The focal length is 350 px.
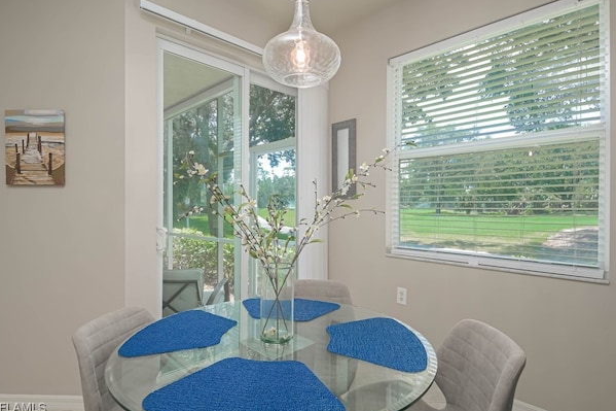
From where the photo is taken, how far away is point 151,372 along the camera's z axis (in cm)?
107

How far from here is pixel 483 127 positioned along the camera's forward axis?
2.30 meters

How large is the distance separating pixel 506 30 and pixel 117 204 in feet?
8.78

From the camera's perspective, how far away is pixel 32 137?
211 centimetres

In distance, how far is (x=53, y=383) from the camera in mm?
2141

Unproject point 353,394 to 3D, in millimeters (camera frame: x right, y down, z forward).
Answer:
(126, 525, 975)

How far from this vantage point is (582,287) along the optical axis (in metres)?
1.89

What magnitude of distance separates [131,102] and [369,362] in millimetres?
2054

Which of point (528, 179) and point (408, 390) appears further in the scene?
point (528, 179)

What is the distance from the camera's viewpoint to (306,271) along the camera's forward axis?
3112 mm

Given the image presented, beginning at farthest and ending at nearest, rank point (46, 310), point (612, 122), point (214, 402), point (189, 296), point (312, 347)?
point (189, 296)
point (46, 310)
point (612, 122)
point (312, 347)
point (214, 402)

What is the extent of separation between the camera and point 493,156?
2.27 metres

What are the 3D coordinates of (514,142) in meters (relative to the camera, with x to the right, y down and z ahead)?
(1.28, -0.39, 2.15)

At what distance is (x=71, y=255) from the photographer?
2149mm

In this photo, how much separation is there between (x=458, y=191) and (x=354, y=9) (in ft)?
5.51

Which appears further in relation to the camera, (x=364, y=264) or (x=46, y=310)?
(x=364, y=264)

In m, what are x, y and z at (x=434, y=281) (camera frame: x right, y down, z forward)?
(0.91, 0.54, 2.50)

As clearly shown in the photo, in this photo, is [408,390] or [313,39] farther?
[313,39]

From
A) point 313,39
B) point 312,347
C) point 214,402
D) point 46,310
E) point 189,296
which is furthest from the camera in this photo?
point 189,296

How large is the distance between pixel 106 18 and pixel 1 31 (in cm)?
62

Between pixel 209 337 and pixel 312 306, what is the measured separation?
579mm

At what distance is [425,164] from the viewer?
2.62 m

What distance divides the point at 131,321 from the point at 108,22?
1.84m
